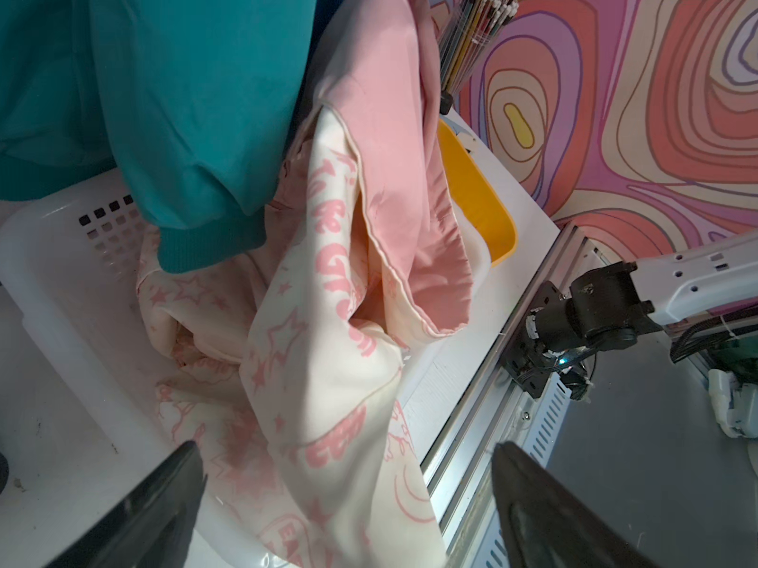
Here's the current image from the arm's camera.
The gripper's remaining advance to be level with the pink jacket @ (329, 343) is 0.8 inches.
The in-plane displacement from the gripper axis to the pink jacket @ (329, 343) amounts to 0.2 inches left and 0.9 inches up.
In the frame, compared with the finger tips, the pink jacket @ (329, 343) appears higher.
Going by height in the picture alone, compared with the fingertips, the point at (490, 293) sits higher.
